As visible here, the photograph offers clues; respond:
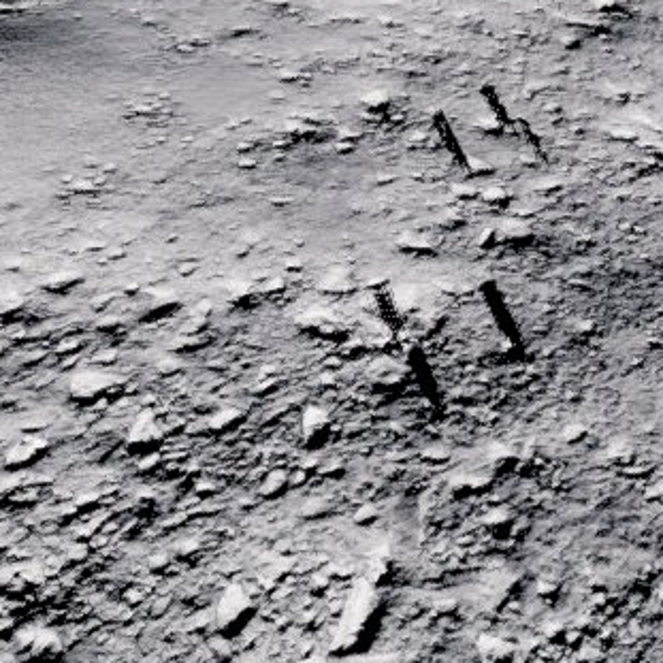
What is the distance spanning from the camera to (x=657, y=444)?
3.74 feet

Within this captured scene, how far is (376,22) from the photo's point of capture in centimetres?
239

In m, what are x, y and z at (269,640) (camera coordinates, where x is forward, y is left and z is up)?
(0.94, 0.08, -0.41)

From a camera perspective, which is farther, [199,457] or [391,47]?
[391,47]

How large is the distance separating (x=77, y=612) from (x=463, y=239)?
103 cm

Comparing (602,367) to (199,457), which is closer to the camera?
(199,457)

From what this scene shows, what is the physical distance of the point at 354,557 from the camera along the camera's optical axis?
102 centimetres

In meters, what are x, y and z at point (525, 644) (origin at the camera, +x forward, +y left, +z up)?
(0.92, -0.27, -0.43)

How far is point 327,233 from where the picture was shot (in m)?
1.55

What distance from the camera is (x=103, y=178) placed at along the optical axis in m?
1.70

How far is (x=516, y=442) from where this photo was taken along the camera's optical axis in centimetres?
115

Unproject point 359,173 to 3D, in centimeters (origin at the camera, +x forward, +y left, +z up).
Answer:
(172, -8, 40)

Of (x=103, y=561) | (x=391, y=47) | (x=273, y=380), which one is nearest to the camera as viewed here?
(x=103, y=561)

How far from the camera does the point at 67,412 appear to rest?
1.22 meters

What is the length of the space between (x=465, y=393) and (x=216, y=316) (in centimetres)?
51

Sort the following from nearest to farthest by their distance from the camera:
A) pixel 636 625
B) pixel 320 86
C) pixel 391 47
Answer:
pixel 636 625 → pixel 320 86 → pixel 391 47

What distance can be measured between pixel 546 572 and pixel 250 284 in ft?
2.62

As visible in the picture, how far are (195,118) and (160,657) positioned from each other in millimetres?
1393

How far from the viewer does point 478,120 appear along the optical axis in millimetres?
1922

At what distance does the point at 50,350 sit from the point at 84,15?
1.51 metres

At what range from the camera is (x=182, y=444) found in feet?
3.83

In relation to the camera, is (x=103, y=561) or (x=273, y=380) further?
(x=273, y=380)

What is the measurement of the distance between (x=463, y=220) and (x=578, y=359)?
474 millimetres
